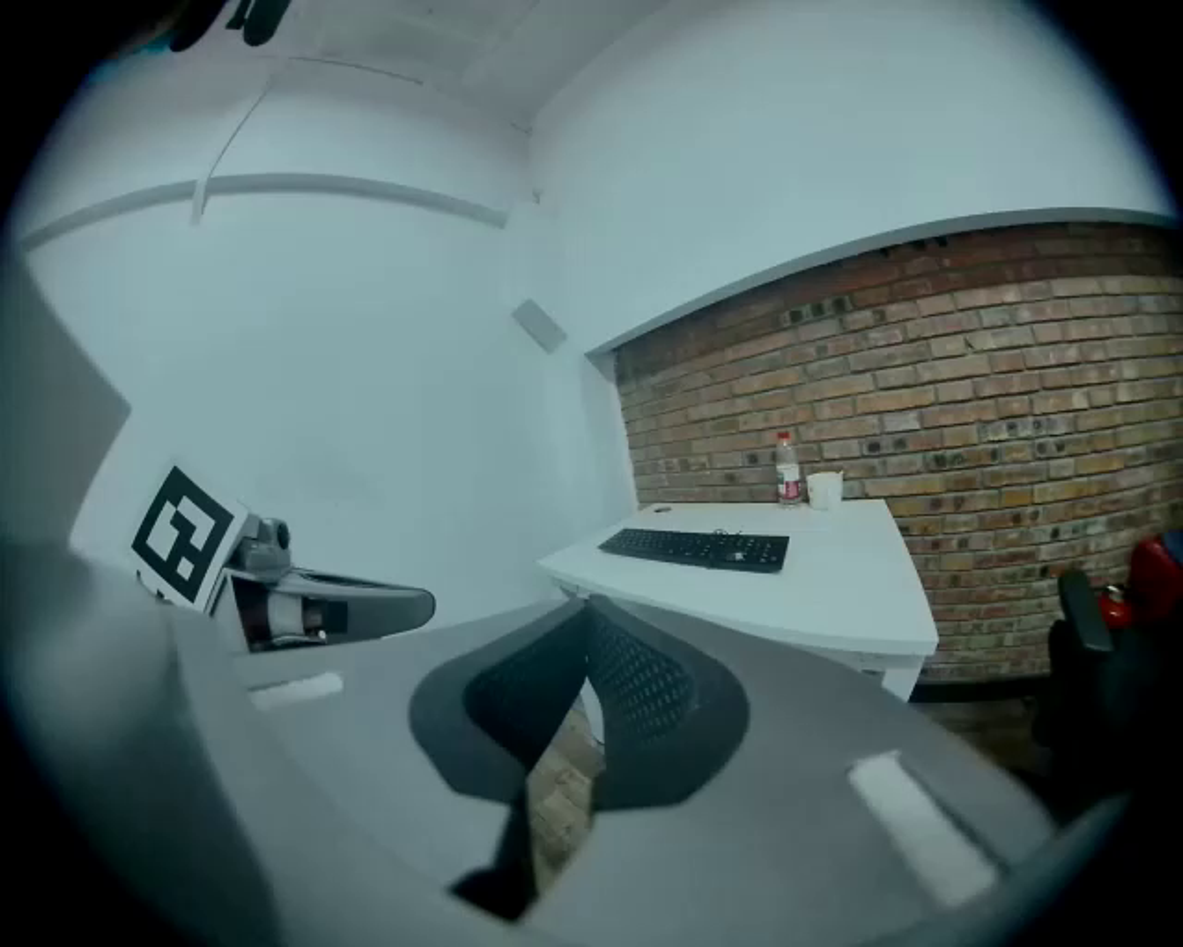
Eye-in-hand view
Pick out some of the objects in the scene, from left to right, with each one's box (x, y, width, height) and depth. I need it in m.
1. black keyboard: [599, 529, 190, 44], 0.543 m
2. plastic bottle: [776, 433, 28, 74], 0.697 m
3. white cup: [806, 472, 37, 38], 0.625 m

